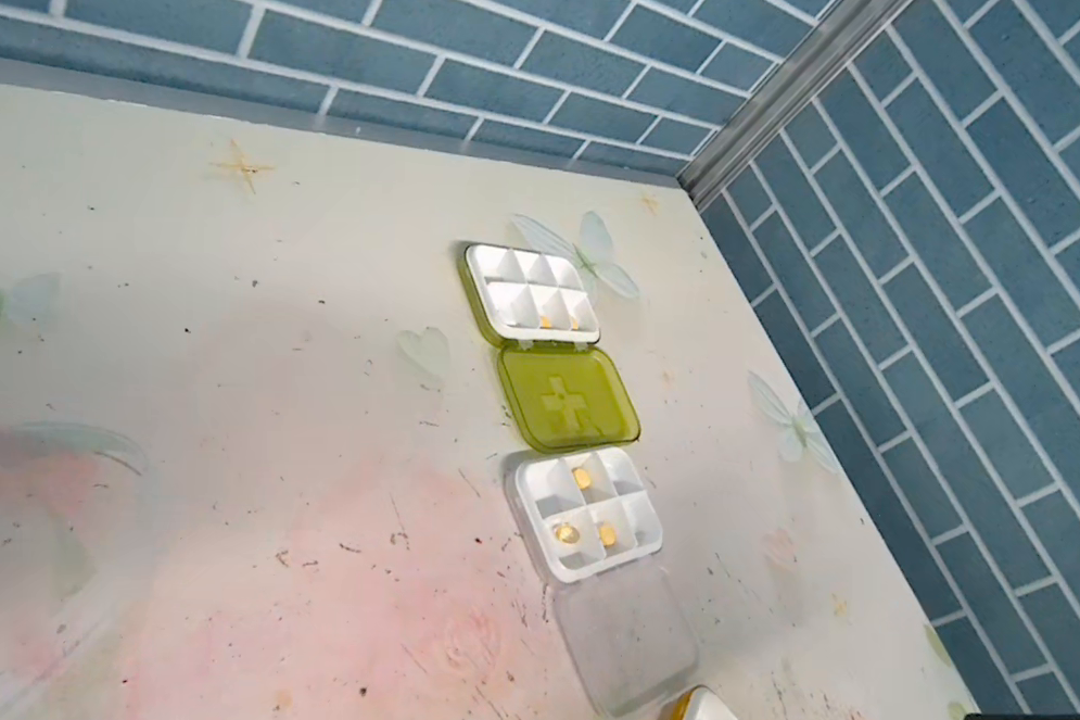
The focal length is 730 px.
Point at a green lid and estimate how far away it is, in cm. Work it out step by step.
Location: (563, 386)
Edges: (562, 348), (575, 449)
Apparent size = √((575 - 562)² + (449 - 348)²) = 102 px
Actual size ≈ 6.6 cm
Distance from the camera = focal length × actual size / apparent size = 730 × 6.6 / 102 = 47.2 cm
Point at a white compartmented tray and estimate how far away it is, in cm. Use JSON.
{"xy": [528, 286], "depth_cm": 47.4}
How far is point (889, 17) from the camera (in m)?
0.660
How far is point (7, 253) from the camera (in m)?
0.301
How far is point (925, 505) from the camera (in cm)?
68.3
